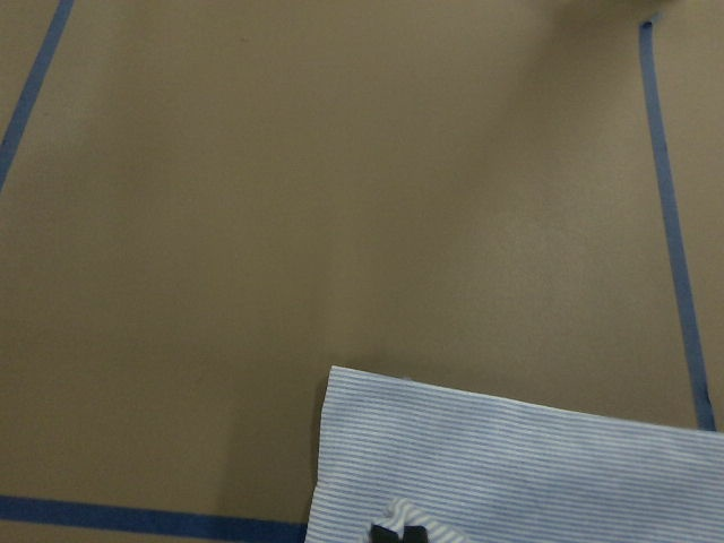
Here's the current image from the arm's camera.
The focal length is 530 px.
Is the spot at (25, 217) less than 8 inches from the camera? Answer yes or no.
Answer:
no
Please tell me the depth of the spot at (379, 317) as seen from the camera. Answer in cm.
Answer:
It's roughly 28 centimetres from the lens.
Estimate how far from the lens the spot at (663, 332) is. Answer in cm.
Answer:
The depth is 29 centimetres.
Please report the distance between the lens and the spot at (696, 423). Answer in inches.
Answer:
Estimated at 11 inches.
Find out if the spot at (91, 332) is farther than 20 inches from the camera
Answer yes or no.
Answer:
no
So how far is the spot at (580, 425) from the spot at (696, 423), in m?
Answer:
Around 0.06 metres.
